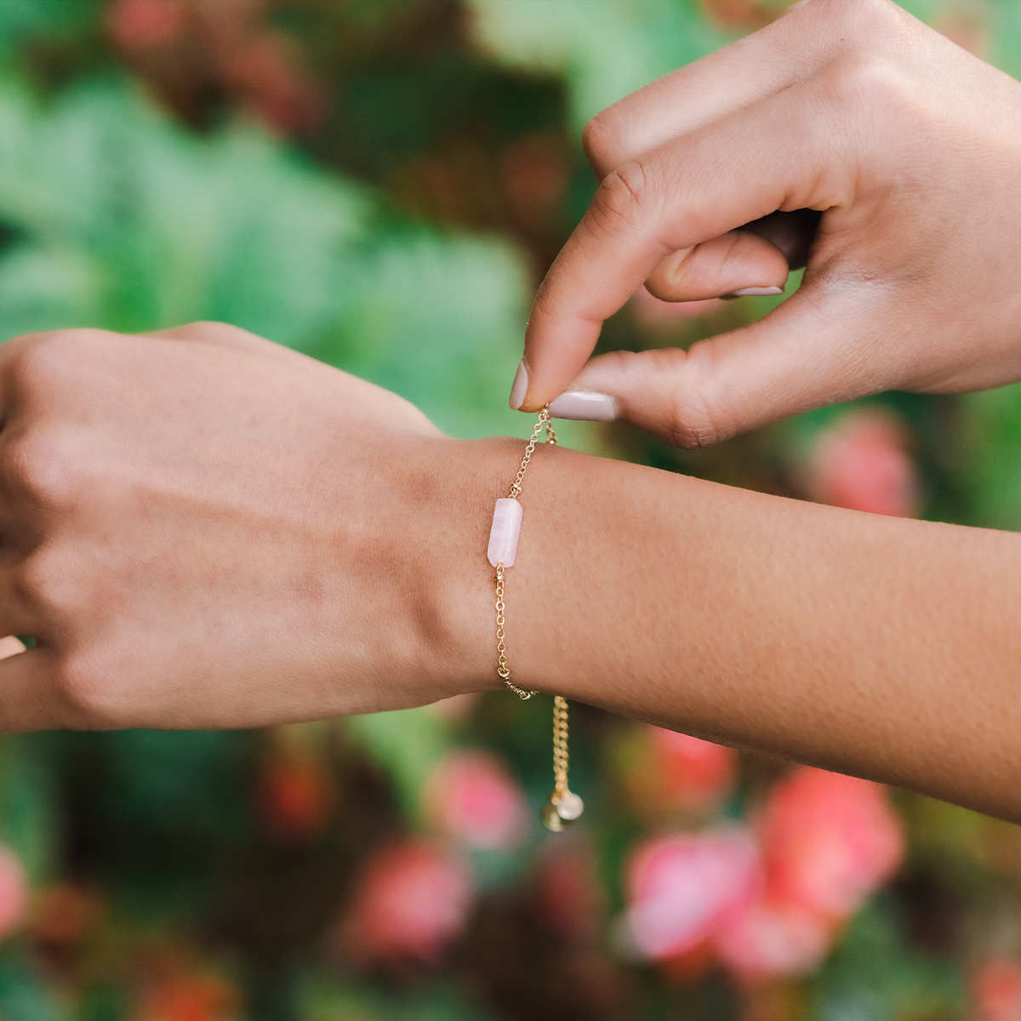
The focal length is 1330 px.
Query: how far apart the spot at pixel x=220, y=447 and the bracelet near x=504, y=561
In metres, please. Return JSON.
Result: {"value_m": 0.076}
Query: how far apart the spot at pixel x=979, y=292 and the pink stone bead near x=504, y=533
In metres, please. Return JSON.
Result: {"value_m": 0.125}
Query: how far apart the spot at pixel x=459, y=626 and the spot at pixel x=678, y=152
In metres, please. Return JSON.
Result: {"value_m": 0.112}
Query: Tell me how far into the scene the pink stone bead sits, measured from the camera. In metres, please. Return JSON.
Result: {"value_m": 0.291}
